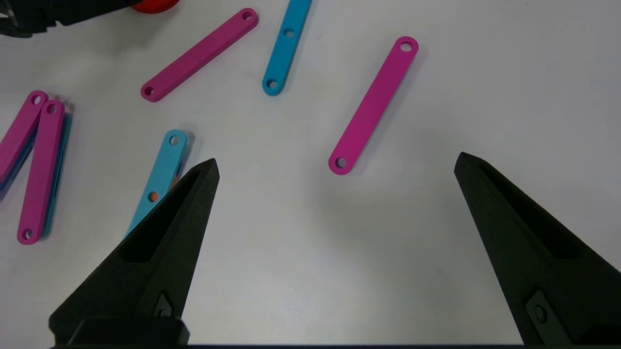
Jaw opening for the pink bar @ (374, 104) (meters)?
0.019 m

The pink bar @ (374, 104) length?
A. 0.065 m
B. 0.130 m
B. 0.130 m

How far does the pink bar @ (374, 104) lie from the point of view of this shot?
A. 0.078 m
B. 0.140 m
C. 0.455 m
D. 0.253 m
D. 0.253 m

